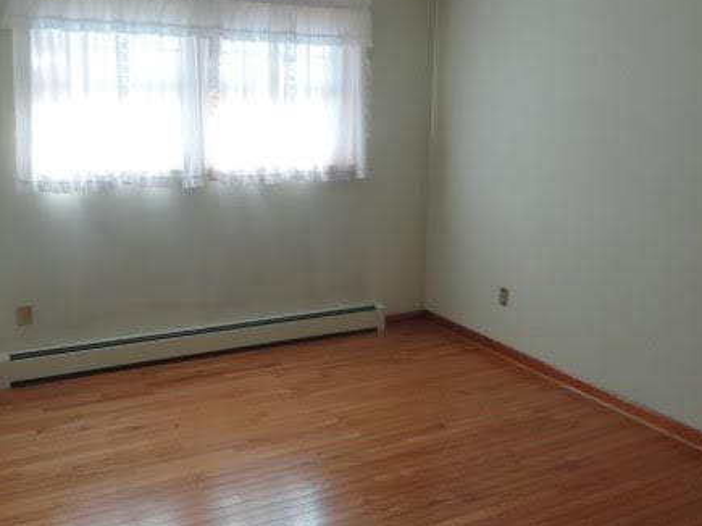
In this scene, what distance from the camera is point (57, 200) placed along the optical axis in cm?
351

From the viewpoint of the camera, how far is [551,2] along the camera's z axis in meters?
3.60

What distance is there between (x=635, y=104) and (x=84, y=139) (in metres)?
2.70

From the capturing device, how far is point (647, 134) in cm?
316

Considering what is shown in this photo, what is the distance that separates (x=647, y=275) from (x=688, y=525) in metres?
1.17

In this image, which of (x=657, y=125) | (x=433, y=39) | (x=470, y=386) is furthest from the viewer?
(x=433, y=39)

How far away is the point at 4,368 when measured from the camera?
11.3ft

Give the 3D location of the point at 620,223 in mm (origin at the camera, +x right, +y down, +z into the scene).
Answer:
(1303, -194, 3347)

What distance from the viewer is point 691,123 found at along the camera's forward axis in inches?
117

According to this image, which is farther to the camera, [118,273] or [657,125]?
[118,273]

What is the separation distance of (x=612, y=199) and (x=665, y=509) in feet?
4.78

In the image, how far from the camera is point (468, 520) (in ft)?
8.12

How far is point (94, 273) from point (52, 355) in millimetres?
485

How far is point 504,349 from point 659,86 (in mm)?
1756

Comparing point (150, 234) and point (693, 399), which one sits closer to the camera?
point (693, 399)

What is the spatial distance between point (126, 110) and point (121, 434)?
1.64 metres

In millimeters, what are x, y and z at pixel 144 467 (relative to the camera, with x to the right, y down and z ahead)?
(-847, 835, 2769)

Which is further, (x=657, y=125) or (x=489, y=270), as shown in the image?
(x=489, y=270)

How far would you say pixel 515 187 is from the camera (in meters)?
3.96

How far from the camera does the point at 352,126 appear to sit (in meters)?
4.20

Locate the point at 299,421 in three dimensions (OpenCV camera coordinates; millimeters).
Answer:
(-246, 750, 3221)

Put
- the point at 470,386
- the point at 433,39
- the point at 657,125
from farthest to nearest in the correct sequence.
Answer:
1. the point at 433,39
2. the point at 470,386
3. the point at 657,125

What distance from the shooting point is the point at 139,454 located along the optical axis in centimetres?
287
